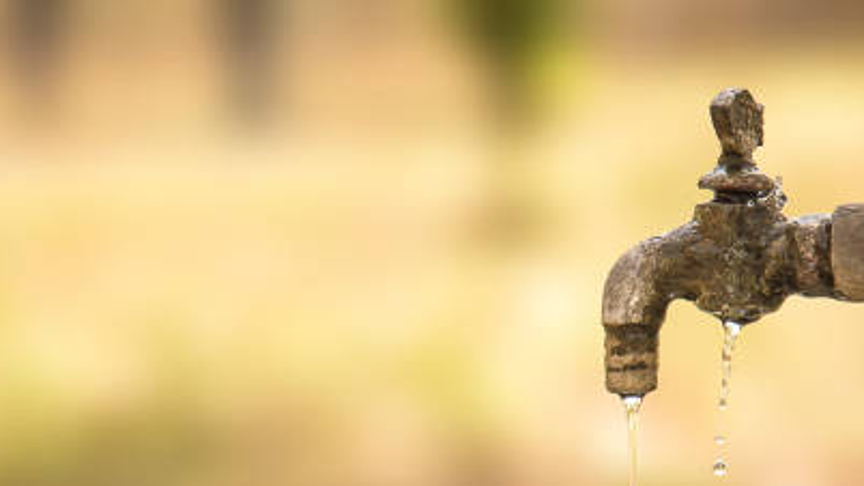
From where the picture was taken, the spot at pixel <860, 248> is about 73 cm away.
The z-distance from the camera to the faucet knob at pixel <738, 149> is 74 cm.
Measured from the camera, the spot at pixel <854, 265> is 73 cm away.
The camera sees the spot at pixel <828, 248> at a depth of 74 cm.
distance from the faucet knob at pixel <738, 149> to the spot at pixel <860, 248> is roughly 5 cm
